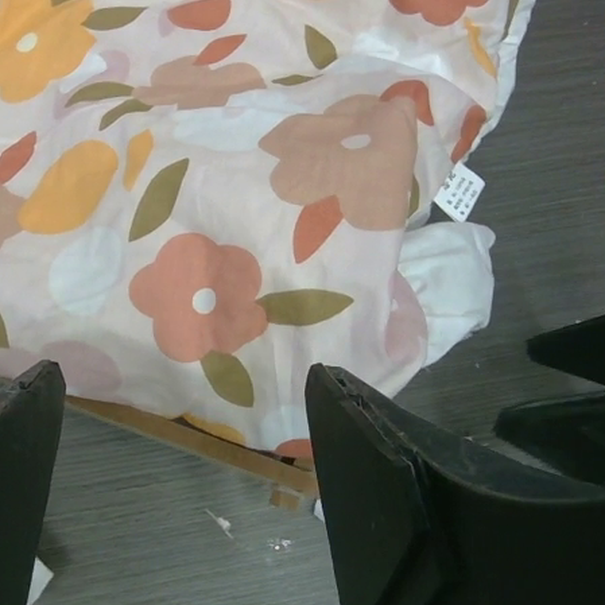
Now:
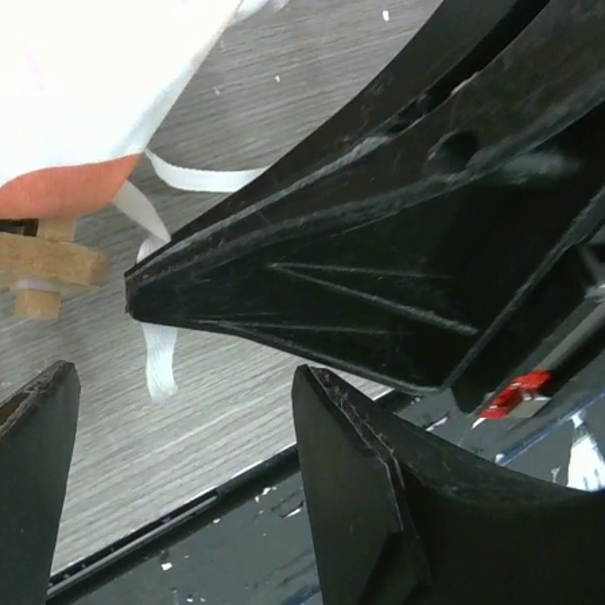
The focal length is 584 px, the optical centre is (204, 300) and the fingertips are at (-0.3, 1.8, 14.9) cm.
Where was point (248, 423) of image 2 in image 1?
out of view
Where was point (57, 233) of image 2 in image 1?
[304, 466]
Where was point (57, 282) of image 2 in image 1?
[300, 492]
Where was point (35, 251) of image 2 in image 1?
[291, 473]
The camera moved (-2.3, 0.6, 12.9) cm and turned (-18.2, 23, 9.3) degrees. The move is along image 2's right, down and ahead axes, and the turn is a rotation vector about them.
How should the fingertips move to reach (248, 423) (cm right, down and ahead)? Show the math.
In image 1: out of view, so can't triangulate
Depth: about 28.1 cm
Right of the camera = (x - centre x) * depth / focal length = (248 - 204) * 28.1 / 584 = 2.1 cm
Down from the camera = (y - centre y) * depth / focal length = (423 - 300) * 28.1 / 584 = 5.9 cm
Offset = (right, down, depth) - fingertips = (2.1, 5.9, 28.1) - (-0.3, 1.8, 14.9) = (2.4, 4.1, 13.2) cm
Would closing now pinch that exact spot? no
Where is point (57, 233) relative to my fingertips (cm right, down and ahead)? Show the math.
In image 1: (304, 466)
Lens distortion: small
Corrected for the turn = (304, 466) rotated by (18.2, -23, -9.3) degrees = (76, 277)
Shift in y = 277 - 233 = 44 px
Pixels from centre = 277 - 300 = -23 px
Depth = (focal length * move down - pixels from centre * move ahead) / shift = (584 * 0.6 - (-23) * 12.9) / 44 = (350.4 - (-296.7)) / 44 = 647.1 / 44 = 14.7 cm
Right of the camera = (x - centre x) * depth / focal length = (57 - 204) * 14.7 / 584 = -3.7 cm
Down from the camera = (y - centre y) * depth / focal length = (233 - 300) * 14.7 / 584 = -1.7 cm
Offset = (right, down, depth) - fingertips = (-3.7, -1.7, 14.7) - (-0.3, 1.8, 14.9) = (-3.4, -3.5, -0.2) cm
Would closing now pinch that exact spot? no
